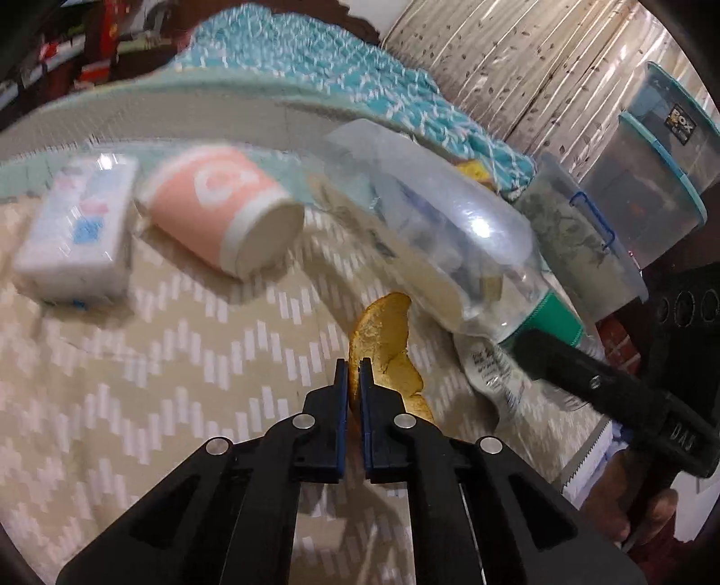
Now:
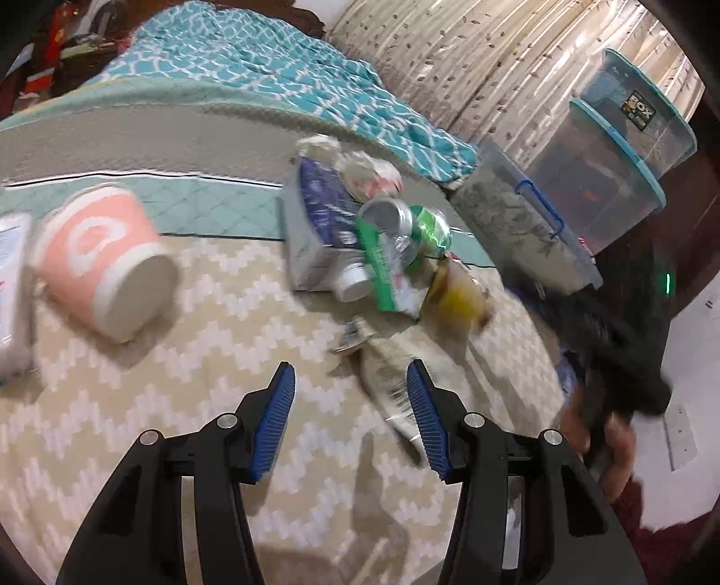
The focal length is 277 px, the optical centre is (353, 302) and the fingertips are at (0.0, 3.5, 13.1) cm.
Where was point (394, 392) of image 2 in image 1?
[477, 357]
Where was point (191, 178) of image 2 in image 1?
[288, 157]
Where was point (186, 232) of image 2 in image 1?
[296, 198]
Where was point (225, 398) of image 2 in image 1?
[333, 343]
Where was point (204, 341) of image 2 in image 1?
[316, 290]
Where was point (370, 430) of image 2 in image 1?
[455, 390]
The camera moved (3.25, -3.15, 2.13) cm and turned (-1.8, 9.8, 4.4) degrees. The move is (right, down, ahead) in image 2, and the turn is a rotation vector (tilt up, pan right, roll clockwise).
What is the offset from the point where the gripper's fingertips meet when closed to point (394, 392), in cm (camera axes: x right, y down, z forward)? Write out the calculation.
In image 1: (477, 357)
Lens distortion: small
Corrected for the turn = (477, 357) rotated by (1.8, -9.8, -4.4) degrees = (426, 338)
Parallax in y = 338 - 392 = -54 px
Pixels from centre = 338 - 302 = 36 px
Depth = (focal length · move down - pixels from centre · move ahead) / parallax = (277 · (-3.15) - 36 · 2.13) / (-54) = (-872.55 - 76.68) / (-54) = -949.23 / (-54) = 17.6 cm
Right of the camera ≈ 2.7 cm
Down from the camera ≈ 5.9 cm
From the fingertips = (right, down, depth) - fingertips = (2.7, 5.9, 17.6) - (0.0, 3.5, 13.1) = (2.7, 2.4, 4.5) cm
Is that point where the fingertips would close? no
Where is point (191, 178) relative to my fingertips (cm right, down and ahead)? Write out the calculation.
In image 1: (288, 157)
Lens distortion: too large to triangulate
Estimated depth ≈ 20.5 cm
Right of the camera ≈ -15.0 cm
Down from the camera ≈ -11.5 cm
From the fingertips = (right, down, depth) - fingertips = (-15.0, -11.5, 20.5) - (0.0, 3.5, 13.1) = (-15.0, -15.0, 7.4) cm
Is that point where the fingertips would close? no
